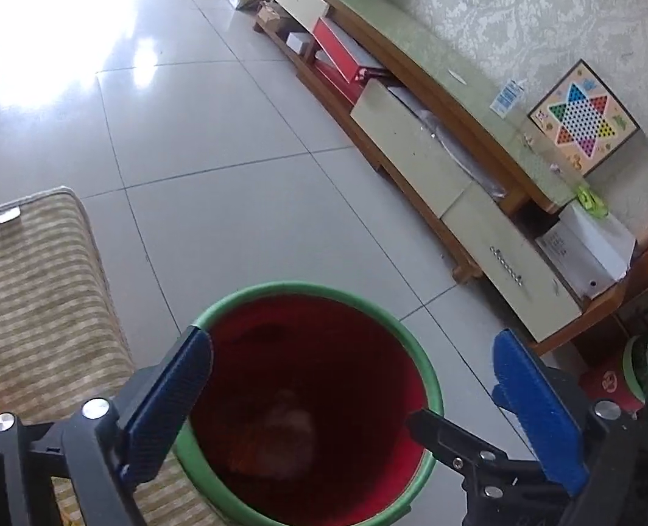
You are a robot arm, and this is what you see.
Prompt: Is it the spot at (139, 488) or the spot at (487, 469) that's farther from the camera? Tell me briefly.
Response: The spot at (139, 488), by depth.

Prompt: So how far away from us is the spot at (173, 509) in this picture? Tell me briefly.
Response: Roughly 0.192 m from the viewpoint.

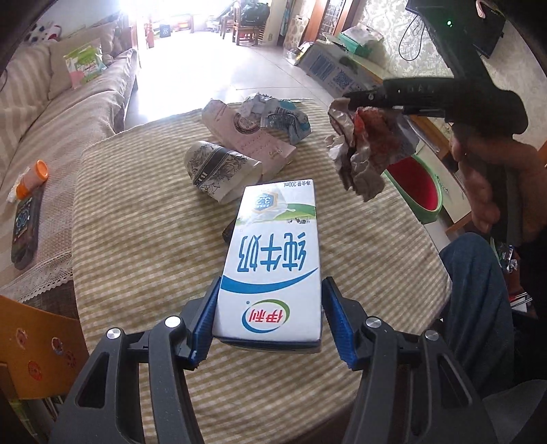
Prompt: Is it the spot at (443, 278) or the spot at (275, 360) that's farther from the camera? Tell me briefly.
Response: The spot at (443, 278), by depth.

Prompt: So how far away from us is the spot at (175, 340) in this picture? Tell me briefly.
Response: Roughly 0.066 m from the viewpoint.

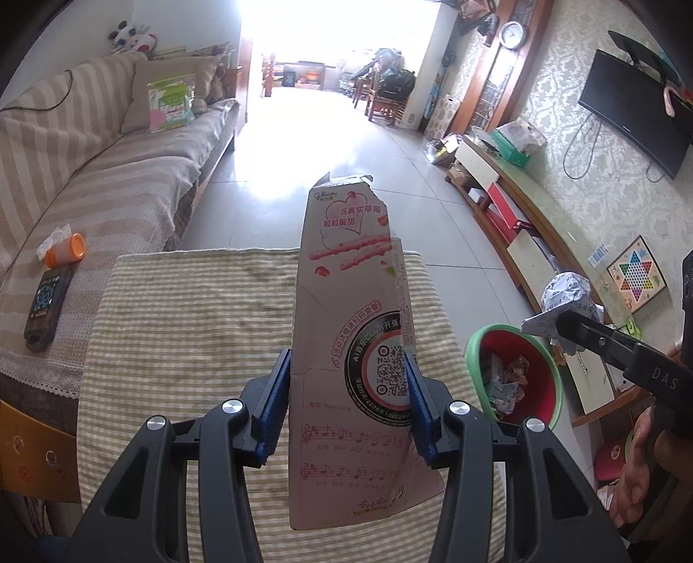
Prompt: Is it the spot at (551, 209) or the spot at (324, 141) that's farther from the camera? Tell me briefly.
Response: The spot at (324, 141), by depth.

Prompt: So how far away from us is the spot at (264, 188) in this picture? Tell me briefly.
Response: Roughly 1.269 m from the viewpoint.

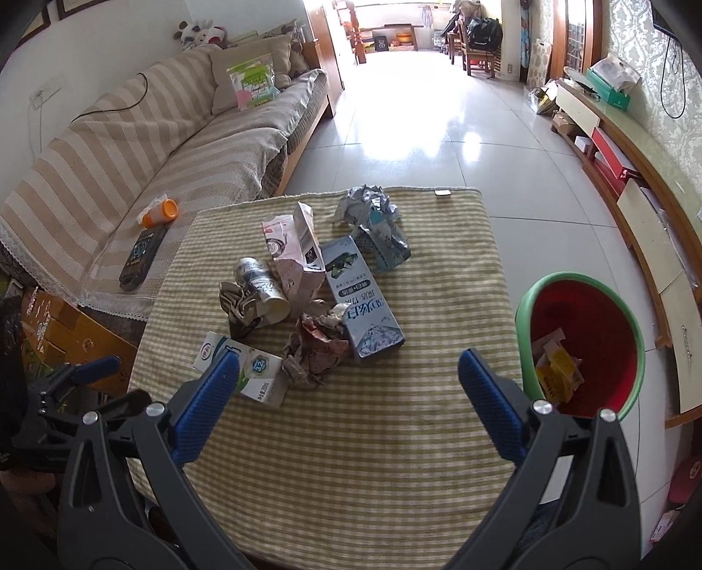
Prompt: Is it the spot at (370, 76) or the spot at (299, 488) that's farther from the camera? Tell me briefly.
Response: The spot at (370, 76), by depth.

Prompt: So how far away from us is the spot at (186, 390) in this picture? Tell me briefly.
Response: Roughly 0.077 m from the viewpoint.

